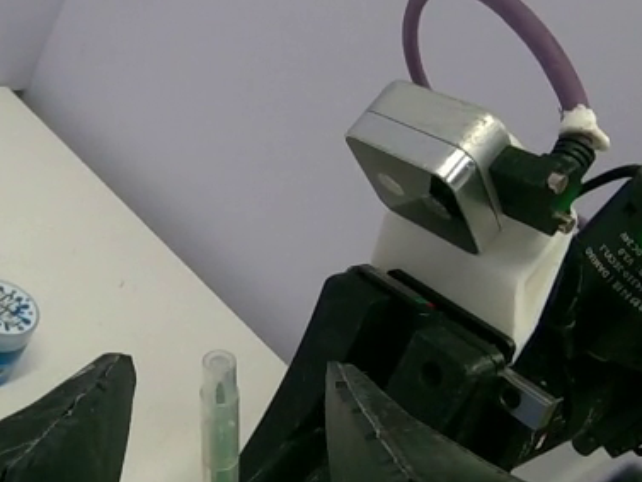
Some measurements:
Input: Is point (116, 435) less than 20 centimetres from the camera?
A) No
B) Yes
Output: B
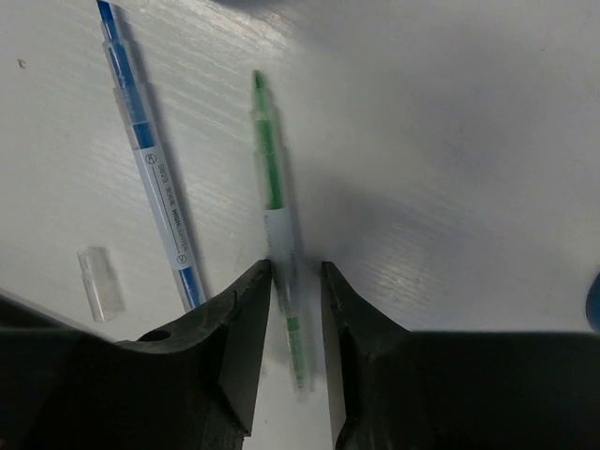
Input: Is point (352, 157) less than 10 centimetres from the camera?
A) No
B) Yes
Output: A
